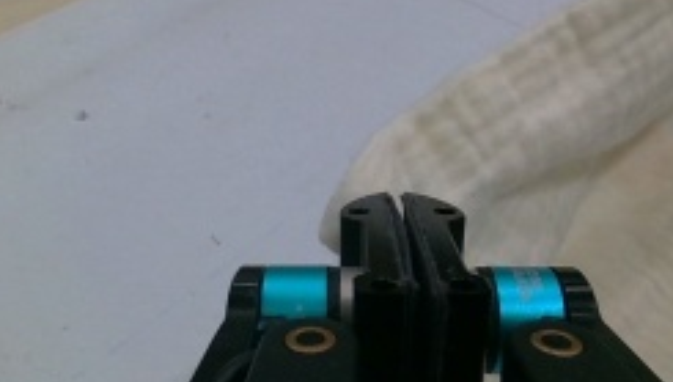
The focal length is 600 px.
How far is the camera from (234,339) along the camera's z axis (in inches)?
3.21

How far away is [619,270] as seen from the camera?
21.0cm

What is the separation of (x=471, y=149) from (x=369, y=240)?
91 millimetres

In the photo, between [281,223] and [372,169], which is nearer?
[372,169]

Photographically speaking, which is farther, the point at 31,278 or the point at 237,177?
the point at 237,177

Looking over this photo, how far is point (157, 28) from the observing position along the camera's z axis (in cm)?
32.0

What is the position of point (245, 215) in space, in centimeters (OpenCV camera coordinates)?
(-3.5, 1.0, 23.2)

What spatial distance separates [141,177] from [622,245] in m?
0.190

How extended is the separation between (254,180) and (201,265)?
44mm

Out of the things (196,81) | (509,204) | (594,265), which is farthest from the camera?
(196,81)

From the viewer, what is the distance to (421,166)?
0.172 metres

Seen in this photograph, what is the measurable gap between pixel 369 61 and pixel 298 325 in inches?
9.22

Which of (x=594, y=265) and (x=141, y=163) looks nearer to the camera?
(x=594, y=265)

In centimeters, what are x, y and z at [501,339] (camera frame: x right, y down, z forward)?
(2.3, 2.1, 8.2)

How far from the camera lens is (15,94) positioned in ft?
0.941

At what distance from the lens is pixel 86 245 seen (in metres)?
0.226

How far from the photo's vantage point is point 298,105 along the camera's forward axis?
0.902 feet

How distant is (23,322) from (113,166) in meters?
0.076

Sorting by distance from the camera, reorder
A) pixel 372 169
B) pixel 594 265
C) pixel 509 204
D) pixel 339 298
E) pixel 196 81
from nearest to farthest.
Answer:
pixel 339 298 → pixel 372 169 → pixel 509 204 → pixel 594 265 → pixel 196 81

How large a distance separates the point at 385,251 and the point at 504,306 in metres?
0.020

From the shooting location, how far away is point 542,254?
0.201 meters

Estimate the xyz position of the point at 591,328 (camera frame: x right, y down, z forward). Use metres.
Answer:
(0.035, 0.019, 0.081)

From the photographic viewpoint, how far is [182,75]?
29.2 centimetres
